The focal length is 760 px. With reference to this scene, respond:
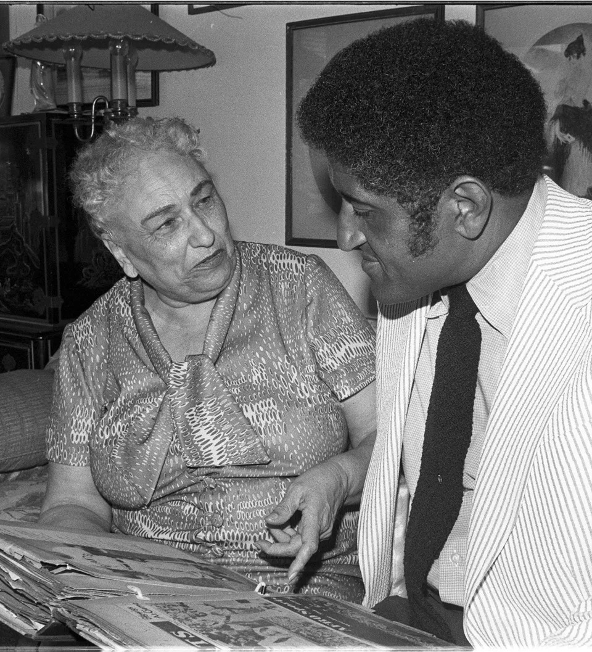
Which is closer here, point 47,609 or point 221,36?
point 47,609

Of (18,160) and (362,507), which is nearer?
(362,507)

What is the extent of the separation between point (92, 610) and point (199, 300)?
0.88 meters

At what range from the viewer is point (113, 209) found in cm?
156

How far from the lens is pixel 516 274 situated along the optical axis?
1131 millimetres

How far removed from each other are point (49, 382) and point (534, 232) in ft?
5.41

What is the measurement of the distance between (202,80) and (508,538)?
242 cm

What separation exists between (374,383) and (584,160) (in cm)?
103

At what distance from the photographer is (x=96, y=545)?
1.11 metres

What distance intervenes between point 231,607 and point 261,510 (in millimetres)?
632

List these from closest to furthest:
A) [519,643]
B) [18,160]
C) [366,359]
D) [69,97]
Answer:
1. [519,643]
2. [366,359]
3. [69,97]
4. [18,160]

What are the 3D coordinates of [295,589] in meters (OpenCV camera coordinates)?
(0.00, 0.53, 1.52)

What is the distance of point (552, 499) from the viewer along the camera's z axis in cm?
101

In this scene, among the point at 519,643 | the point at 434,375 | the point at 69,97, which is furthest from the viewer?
the point at 69,97

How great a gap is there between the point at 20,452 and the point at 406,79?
5.23 ft

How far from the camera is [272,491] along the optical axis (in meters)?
1.52

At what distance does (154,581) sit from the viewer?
3.15 feet

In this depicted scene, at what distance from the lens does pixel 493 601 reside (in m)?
1.10

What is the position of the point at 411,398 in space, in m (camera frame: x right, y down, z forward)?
(0.21, 0.13, 1.40)

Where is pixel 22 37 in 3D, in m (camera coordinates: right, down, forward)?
(-0.88, -0.92, 2.44)

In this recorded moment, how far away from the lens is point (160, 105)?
3.21 m

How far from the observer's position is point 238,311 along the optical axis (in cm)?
160
